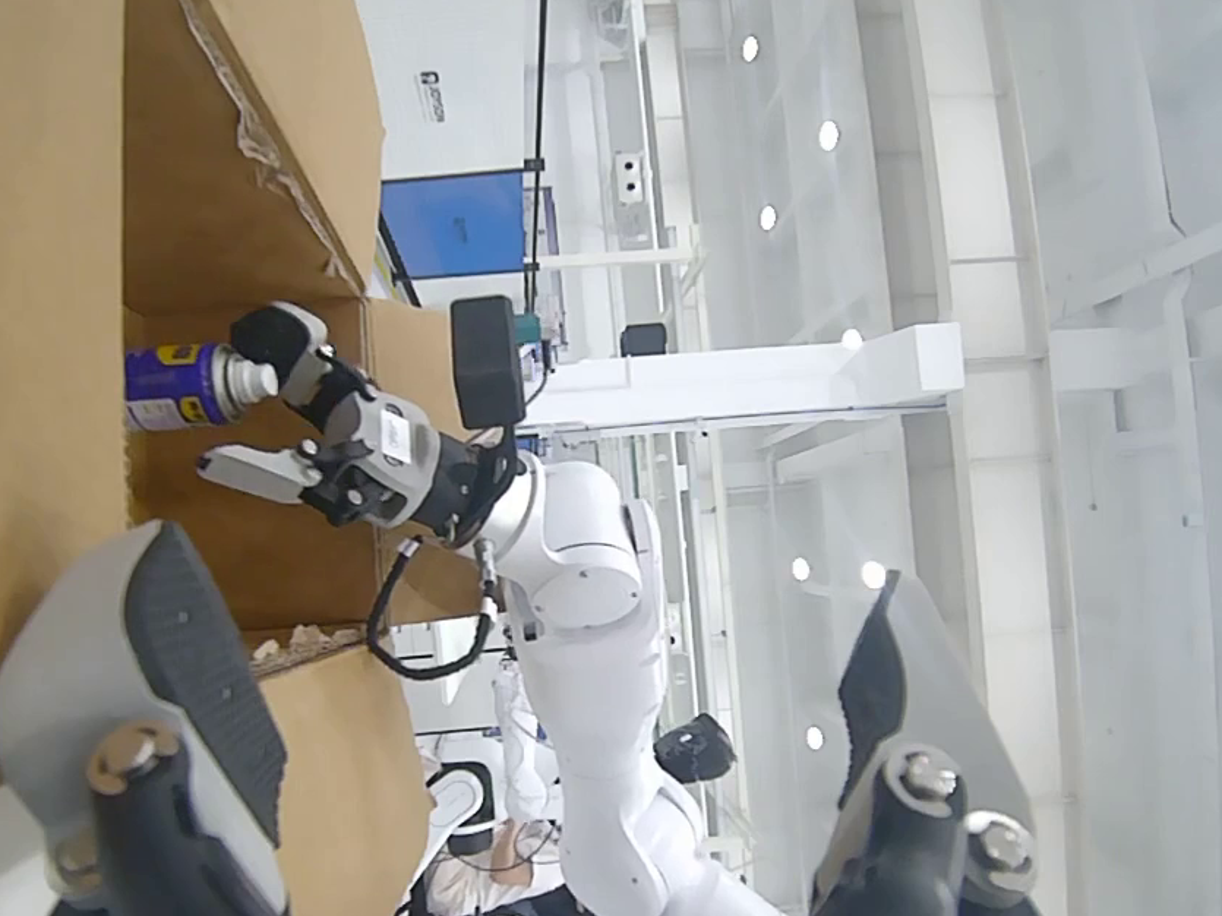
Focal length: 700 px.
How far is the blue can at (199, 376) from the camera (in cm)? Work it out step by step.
True size ≈ 4.4 cm
Edges: (198, 345), (203, 426)
Size in pixels = sqrt((203 - 198)^2 + (426 - 345)^2) = 81 px
Distance = focal length * true size / size in pixels = 700 * 4.4 / 81 = 38.0 cm
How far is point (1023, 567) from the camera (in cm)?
459.7
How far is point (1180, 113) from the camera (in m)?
3.452
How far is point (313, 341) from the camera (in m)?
0.399
